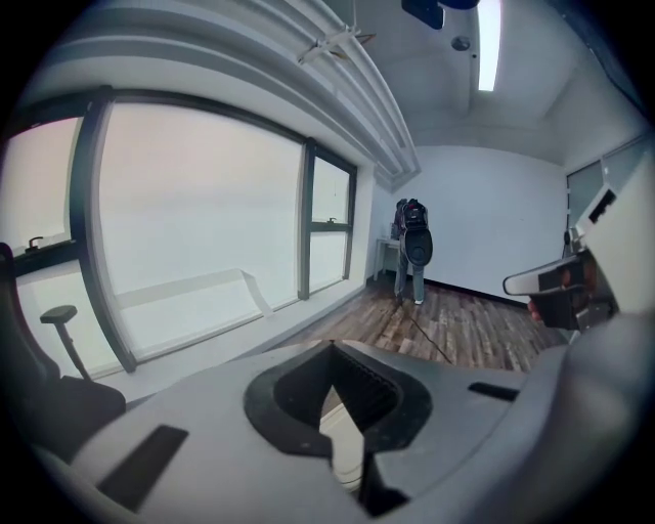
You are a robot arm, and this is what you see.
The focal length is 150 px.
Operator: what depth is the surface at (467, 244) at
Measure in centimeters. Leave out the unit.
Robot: 205.8
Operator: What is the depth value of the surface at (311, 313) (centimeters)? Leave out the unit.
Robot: 147.7
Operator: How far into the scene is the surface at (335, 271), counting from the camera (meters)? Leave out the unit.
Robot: 2.262
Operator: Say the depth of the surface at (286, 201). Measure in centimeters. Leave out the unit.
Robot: 136.1
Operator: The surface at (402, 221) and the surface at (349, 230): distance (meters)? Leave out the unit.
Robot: 0.770
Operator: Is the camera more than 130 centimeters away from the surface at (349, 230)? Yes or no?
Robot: Yes
